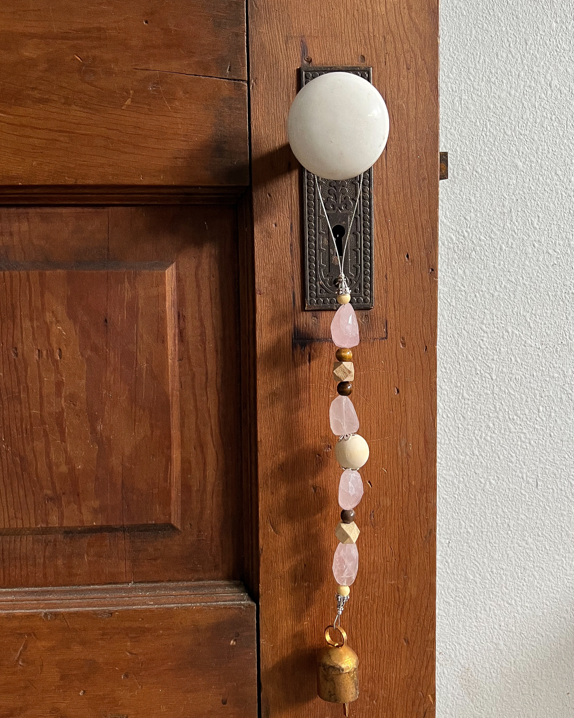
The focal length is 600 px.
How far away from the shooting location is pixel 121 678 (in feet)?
1.45

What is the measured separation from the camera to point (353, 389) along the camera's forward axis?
1.46 ft

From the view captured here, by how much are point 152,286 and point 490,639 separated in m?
0.48

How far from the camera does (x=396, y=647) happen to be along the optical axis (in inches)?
17.7

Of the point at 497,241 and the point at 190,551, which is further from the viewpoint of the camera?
the point at 497,241

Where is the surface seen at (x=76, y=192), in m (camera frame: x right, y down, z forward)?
(-0.15, -0.12, 0.44)

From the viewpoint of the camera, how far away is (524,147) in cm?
58

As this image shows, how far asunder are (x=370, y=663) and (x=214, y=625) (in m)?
0.12

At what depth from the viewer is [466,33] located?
570 mm

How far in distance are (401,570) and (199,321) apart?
243 mm

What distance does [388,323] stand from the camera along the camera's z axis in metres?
0.44

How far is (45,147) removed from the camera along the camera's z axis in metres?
0.43

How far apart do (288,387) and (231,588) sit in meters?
0.16

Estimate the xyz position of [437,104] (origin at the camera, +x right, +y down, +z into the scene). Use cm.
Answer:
(11, -18, 44)

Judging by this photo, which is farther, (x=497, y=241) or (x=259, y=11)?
(x=497, y=241)

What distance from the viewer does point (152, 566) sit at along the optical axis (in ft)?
1.53

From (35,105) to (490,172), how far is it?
399mm

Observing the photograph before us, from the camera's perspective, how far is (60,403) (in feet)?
1.49

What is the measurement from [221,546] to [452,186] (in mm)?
392

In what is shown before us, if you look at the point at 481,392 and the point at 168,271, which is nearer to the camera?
the point at 168,271

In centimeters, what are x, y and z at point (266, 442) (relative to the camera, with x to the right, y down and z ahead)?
(-1, 6, 44)
